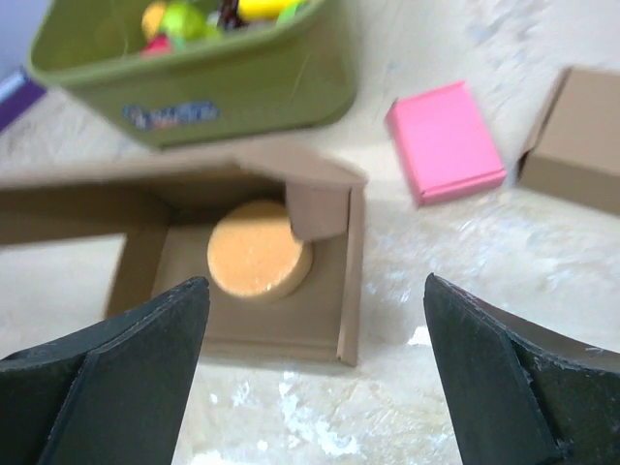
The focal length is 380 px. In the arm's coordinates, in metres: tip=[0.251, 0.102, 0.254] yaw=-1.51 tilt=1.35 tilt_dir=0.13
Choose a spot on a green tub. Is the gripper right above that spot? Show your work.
Green tub: pixel (287, 75)
Where the gripper would land: (392, 365)
Offset right in the image: about -0.068 m
Offset up in the image: about 0.271 m
Image right, in the arm's axes = (cos(yaw), sin(yaw)) = (cos(-1.51), sin(-1.51)) = (0.061, -0.998)
Image up, in the arm's axes = (-sin(yaw), cos(yaw)) = (0.998, 0.061)
Move = offset right * image right + offset up * image up = -0.068 * (0.061, -0.998) + 0.271 * (0.998, 0.061) = (0.266, 0.084) m
Target = tip + move = (0.251, 0.102) + (0.266, 0.084) = (0.517, 0.186) m
Distance to move = sqrt(0.266^2 + 0.084^2) = 0.279 m
Lined up (within 0.02 m)? 0.279 >= 0.02, so no
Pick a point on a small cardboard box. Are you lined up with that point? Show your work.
Small cardboard box: pixel (572, 154)
Where the gripper would land: (392, 365)
Offset right in the image: about 0.173 m
Offset up in the image: about 0.154 m
Image right, in the arm's axes = (cos(yaw), sin(yaw)) = (cos(-1.51), sin(-1.51)) = (0.061, -0.998)
Image up, in the arm's axes = (-sin(yaw), cos(yaw)) = (0.998, 0.061)
Move = offset right * image right + offset up * image up = 0.173 * (0.061, -0.998) + 0.154 * (0.998, 0.061) = (0.164, -0.163) m
Target = tip + move = (0.251, 0.102) + (0.164, -0.163) = (0.415, -0.061) m
Distance to move = sqrt(0.164^2 + (-0.163)^2) = 0.231 m
Lined up (within 0.02 m)? 0.231 >= 0.02, so no
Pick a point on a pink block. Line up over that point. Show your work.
Pink block: pixel (450, 160)
Where the gripper would land: (392, 365)
Offset right in the image: about 0.080 m
Offset up in the image: about 0.192 m
Image right, in the arm's axes = (cos(yaw), sin(yaw)) = (cos(-1.51), sin(-1.51)) = (0.061, -0.998)
Image up, in the arm's axes = (-sin(yaw), cos(yaw)) = (0.998, 0.061)
Move = offset right * image right + offset up * image up = 0.080 * (0.061, -0.998) + 0.192 * (0.998, 0.061) = (0.196, -0.068) m
Target = tip + move = (0.251, 0.102) + (0.196, -0.068) = (0.447, 0.034) m
Distance to move = sqrt(0.196^2 + (-0.068)^2) = 0.207 m
Lined up before the move (within 0.02 m)? 0.207 >= 0.02, so no
